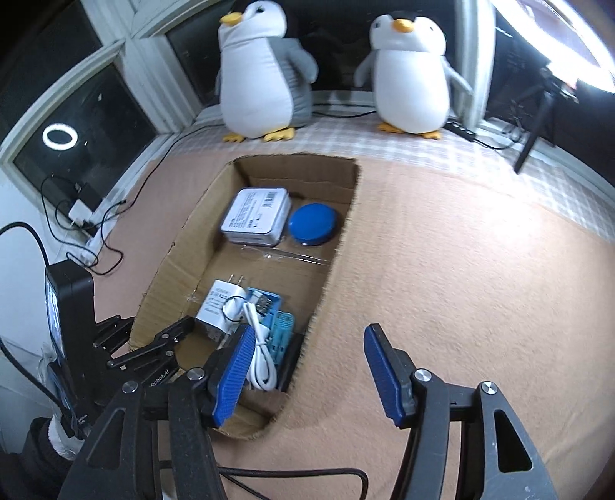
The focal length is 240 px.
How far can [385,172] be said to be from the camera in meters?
0.29

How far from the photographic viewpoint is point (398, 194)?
0.27 metres

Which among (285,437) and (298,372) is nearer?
(298,372)

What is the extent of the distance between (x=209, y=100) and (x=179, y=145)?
16.6 cm

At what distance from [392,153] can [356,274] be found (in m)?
0.20

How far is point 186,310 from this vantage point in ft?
0.81

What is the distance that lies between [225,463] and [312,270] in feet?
0.74

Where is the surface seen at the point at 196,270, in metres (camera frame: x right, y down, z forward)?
(-0.132, 0.004, 0.259)

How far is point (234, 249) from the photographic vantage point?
274mm

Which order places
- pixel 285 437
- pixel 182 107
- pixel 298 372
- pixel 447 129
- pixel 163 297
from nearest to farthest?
pixel 298 372, pixel 285 437, pixel 163 297, pixel 447 129, pixel 182 107

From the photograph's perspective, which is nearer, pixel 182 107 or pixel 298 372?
pixel 298 372

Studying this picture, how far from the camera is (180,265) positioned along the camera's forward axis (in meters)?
0.24

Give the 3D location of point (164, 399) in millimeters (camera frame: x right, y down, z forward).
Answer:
(-50, 46, 62)

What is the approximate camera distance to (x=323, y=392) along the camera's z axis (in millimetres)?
188

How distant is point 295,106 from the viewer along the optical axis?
339mm

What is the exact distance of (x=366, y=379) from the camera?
0.19 meters

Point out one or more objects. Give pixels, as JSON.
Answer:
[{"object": "cable", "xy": [260, 346]}]

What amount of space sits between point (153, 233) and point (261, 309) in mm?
275
